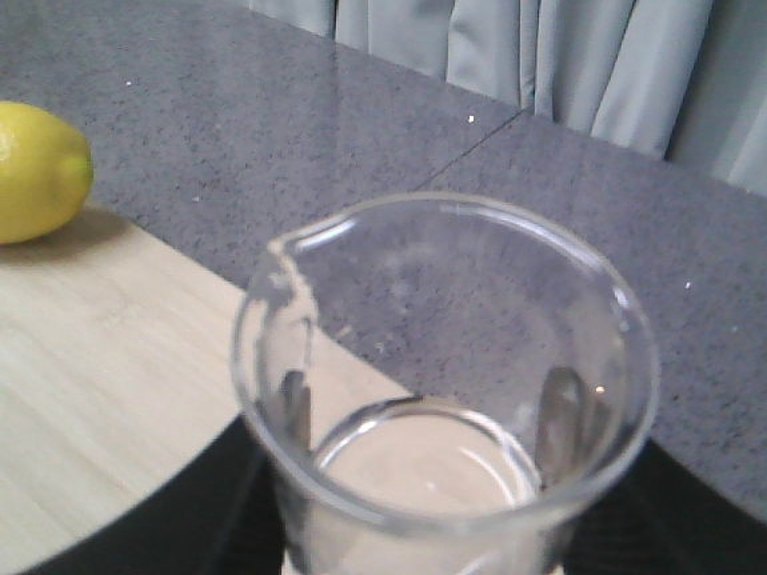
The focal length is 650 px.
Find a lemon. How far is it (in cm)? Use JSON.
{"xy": [46, 158], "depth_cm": 28.5}
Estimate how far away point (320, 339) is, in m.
0.103
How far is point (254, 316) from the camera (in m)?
0.090
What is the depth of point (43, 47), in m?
0.537
